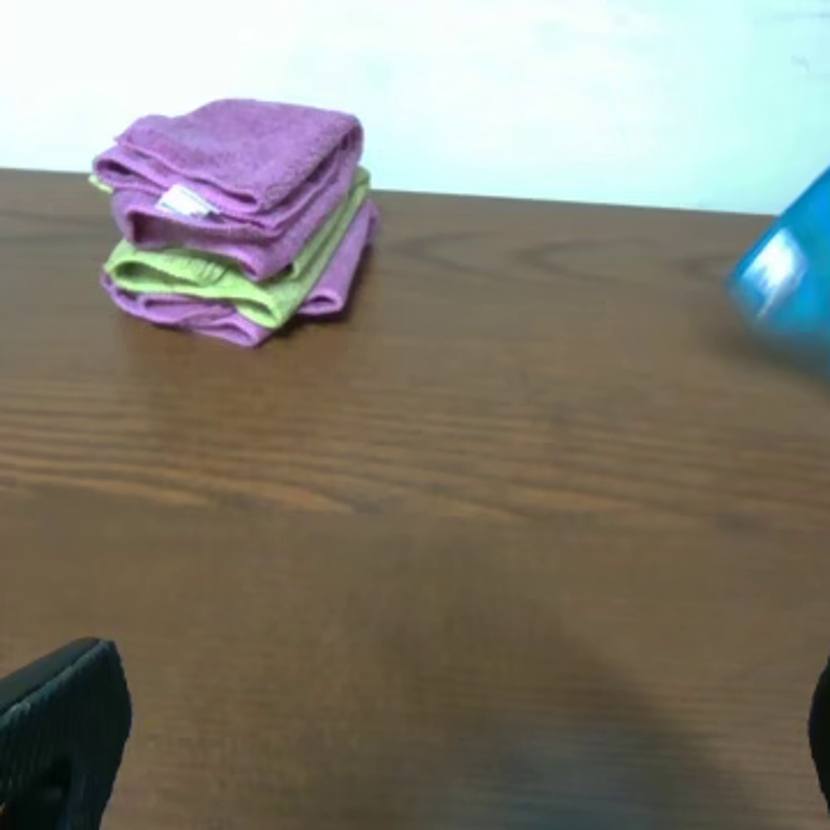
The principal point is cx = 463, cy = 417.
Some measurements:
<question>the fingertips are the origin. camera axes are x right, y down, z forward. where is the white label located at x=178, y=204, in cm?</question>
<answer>(-13.6, -13.5, 26.1)</answer>
